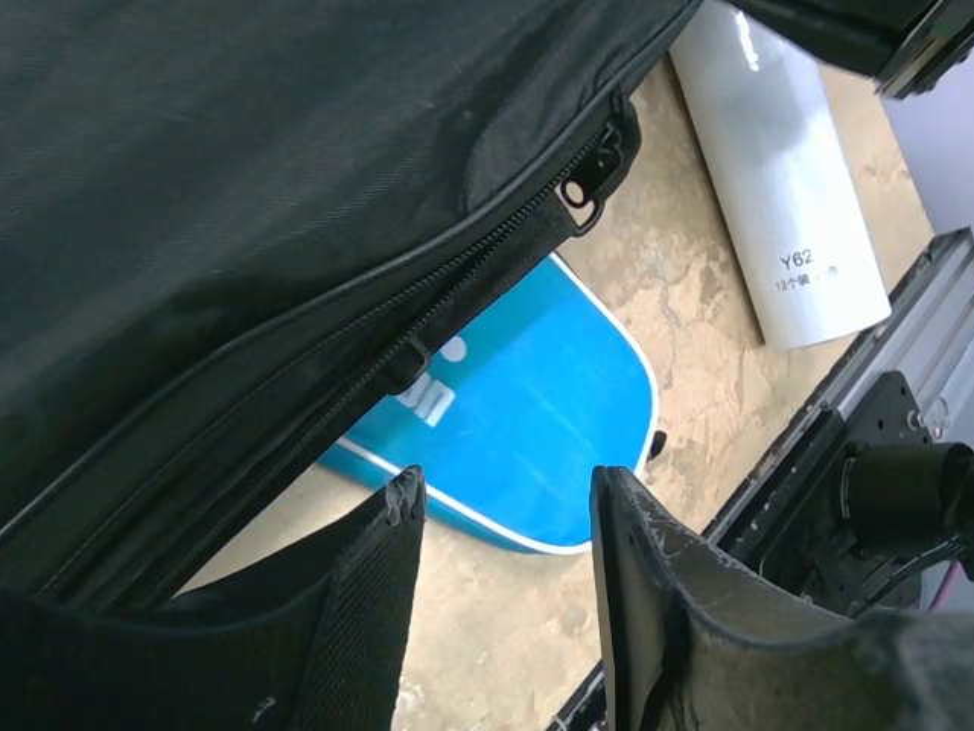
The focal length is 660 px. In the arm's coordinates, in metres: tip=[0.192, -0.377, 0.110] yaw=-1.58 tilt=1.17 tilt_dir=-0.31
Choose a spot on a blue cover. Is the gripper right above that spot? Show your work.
Blue cover: at (530, 407)
Where the gripper would land: (367, 499)
Error right in the image ≈ 0.054 m
Error up in the image ≈ 0.035 m
Image right, in the arm's axes = (cos(yaw), sin(yaw)) = (cos(-1.58), sin(-1.58)) = (-0.009, -1.000)
Image up, in the arm's axes = (-sin(yaw), cos(yaw)) = (1.000, -0.009)
Move = error right * image right + error up * image up = 0.054 * (-0.009, -1.000) + 0.035 * (1.000, -0.009) = (0.035, -0.054) m
New position = tip + move = (0.192, -0.377) + (0.035, -0.054) = (0.227, -0.431) m
Distance to move = sqrt(0.035^2 + (-0.054)^2) = 0.064 m
Lined up (within 0.02 m)? 0.064 >= 0.02, so no
